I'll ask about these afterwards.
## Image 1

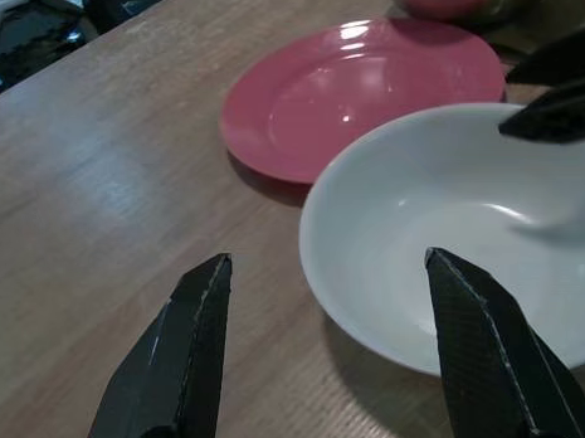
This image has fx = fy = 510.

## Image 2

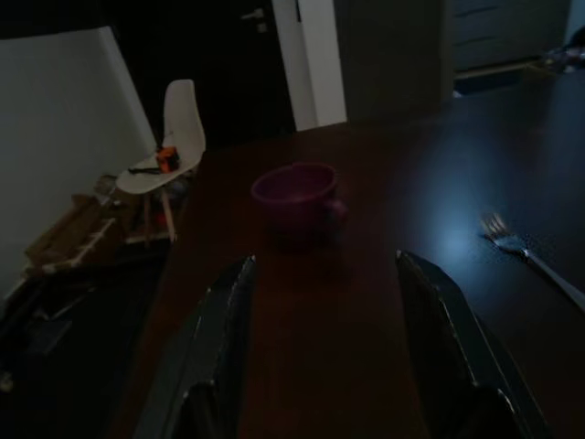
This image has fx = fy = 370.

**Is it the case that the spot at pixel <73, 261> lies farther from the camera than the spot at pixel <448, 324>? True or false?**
true

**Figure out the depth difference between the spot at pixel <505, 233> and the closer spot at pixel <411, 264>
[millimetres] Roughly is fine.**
248 mm

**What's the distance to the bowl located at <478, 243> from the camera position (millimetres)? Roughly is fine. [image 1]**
265 mm

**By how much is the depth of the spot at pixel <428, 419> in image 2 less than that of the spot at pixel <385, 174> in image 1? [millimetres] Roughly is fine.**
198 mm

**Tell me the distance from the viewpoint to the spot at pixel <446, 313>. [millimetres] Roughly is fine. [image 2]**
79 mm

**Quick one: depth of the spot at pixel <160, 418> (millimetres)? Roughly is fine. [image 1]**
66 mm

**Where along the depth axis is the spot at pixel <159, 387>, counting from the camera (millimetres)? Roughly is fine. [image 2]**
66 mm

